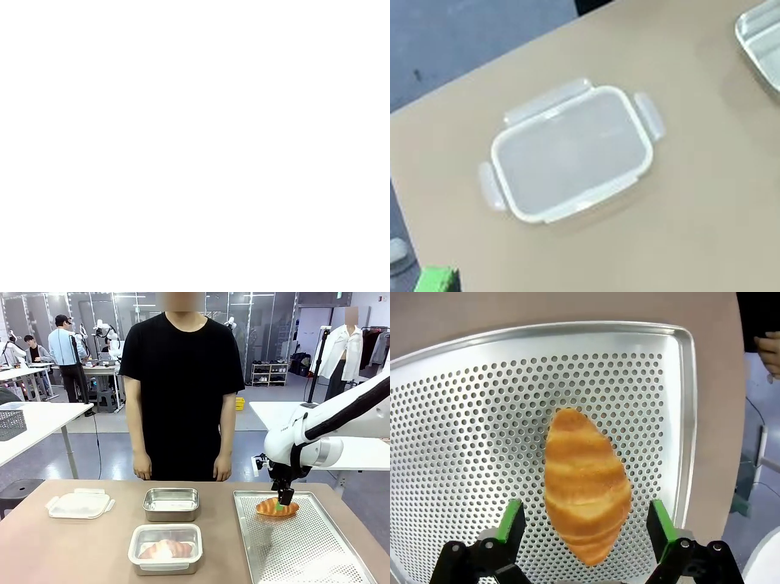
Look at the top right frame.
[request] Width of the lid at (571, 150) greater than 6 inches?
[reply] Yes
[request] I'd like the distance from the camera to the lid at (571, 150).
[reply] Somewhere near 76.0 centimeters.
